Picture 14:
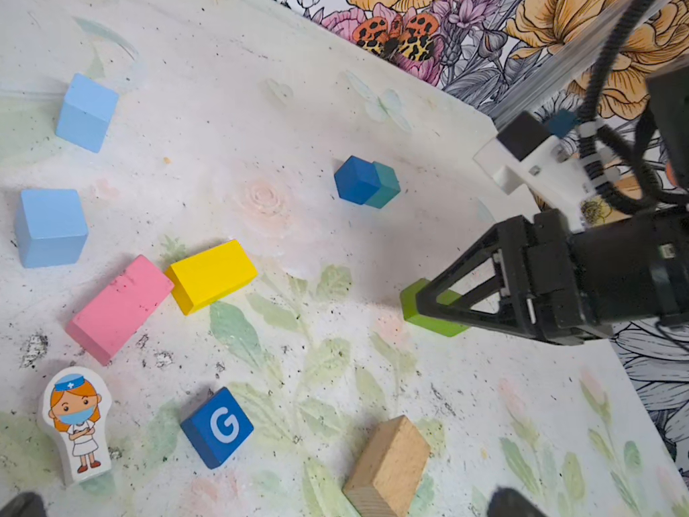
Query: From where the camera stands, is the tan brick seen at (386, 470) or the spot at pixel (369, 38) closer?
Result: the tan brick seen at (386, 470)
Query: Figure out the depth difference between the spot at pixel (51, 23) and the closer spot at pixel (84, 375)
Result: 5 inches
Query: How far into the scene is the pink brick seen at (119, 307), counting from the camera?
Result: 9 inches
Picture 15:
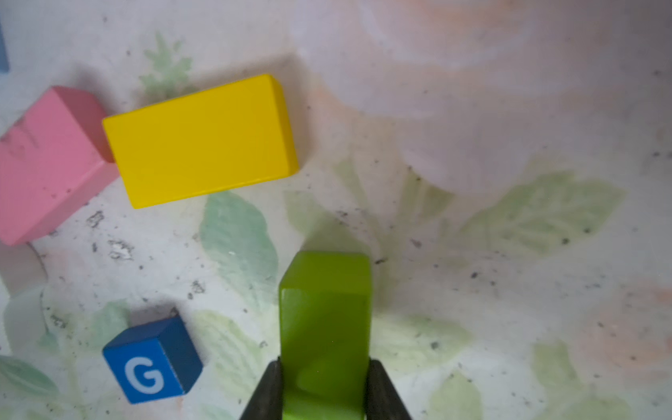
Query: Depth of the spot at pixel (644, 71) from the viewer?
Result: 4 inches
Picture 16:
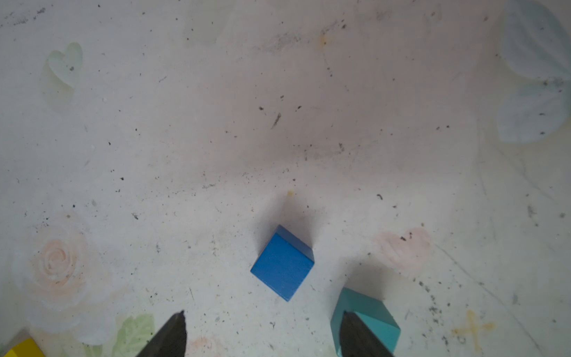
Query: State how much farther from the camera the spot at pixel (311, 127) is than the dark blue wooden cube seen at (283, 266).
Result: 1 inch
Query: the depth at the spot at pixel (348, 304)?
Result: 6 inches
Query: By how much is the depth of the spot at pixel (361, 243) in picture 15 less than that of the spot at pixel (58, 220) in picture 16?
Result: 3 inches
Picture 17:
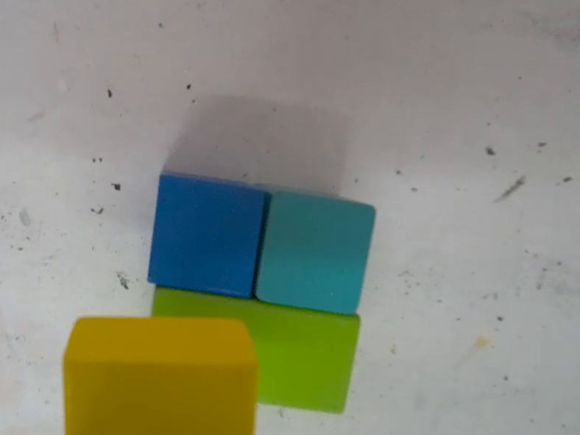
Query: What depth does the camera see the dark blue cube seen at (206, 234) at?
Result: 5 inches
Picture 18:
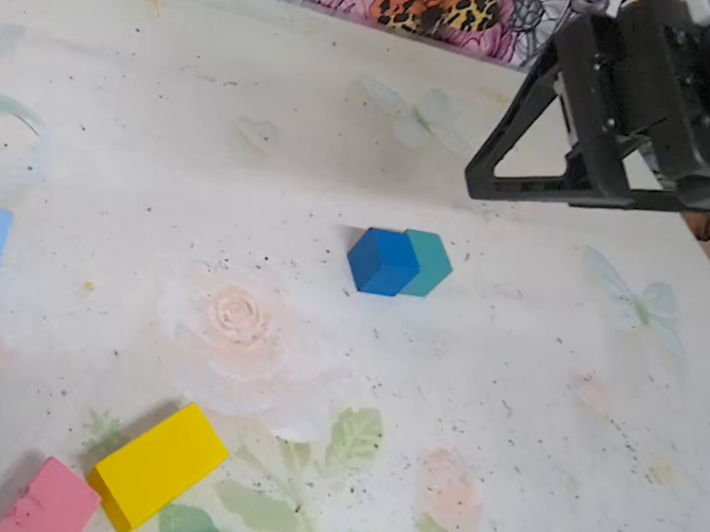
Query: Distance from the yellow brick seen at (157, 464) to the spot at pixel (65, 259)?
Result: 5 inches
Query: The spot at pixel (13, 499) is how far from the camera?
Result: 11 inches
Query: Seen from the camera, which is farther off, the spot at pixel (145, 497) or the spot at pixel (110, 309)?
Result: the spot at pixel (110, 309)
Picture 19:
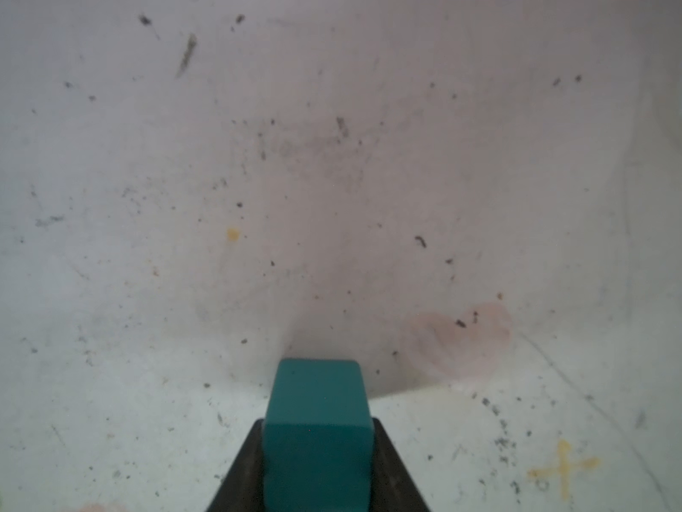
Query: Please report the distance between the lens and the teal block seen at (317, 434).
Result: 3 inches
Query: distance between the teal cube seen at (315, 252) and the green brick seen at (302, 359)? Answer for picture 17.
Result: 1 inch
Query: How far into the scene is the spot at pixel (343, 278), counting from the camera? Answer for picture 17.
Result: 6 inches
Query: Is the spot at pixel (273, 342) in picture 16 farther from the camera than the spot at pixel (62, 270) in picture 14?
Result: no
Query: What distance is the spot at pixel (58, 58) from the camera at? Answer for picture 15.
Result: 4 inches
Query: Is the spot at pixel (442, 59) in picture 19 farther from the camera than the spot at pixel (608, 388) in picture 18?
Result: no
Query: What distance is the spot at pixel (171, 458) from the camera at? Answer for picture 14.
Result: 9 inches
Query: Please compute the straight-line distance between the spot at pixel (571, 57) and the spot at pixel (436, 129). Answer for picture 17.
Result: 2 inches
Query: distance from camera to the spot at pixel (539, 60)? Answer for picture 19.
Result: 4 inches
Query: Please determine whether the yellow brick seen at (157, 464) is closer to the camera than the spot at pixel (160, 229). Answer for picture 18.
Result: yes
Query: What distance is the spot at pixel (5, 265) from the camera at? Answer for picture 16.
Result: 7 inches
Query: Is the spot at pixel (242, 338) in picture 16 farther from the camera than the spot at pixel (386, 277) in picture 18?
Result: no
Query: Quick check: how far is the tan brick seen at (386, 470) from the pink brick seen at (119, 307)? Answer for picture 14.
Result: 7 inches
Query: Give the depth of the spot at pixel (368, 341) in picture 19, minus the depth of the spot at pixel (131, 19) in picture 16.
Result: -3 inches
